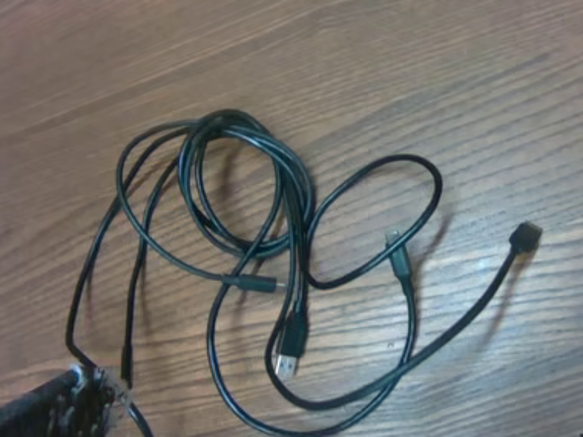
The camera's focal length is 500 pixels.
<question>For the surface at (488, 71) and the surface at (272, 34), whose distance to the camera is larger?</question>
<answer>the surface at (272, 34)</answer>
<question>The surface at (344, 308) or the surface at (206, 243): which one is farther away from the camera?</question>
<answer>the surface at (206, 243)</answer>
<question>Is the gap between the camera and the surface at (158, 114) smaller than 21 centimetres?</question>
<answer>no</answer>
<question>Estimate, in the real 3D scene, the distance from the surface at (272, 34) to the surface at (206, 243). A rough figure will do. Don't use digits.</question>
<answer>eighteen centimetres</answer>
